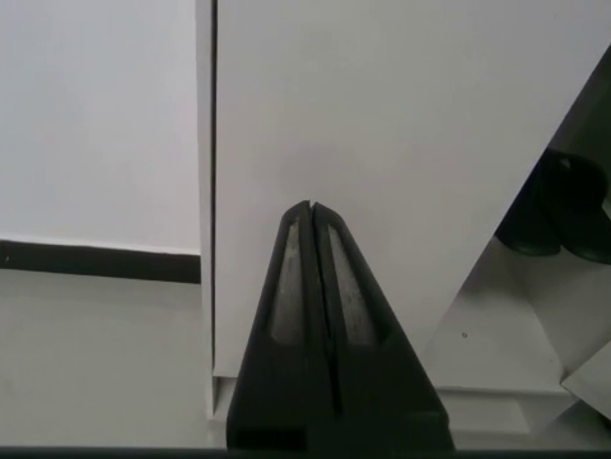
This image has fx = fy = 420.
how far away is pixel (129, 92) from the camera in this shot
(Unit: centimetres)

58.9 cm.

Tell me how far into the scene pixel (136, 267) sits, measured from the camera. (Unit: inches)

31.7 in.

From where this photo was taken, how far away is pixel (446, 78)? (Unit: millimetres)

297 mm.

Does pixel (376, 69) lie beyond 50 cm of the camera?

No.

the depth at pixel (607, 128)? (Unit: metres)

0.642 m.

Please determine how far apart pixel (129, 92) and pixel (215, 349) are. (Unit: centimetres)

38.7 cm.

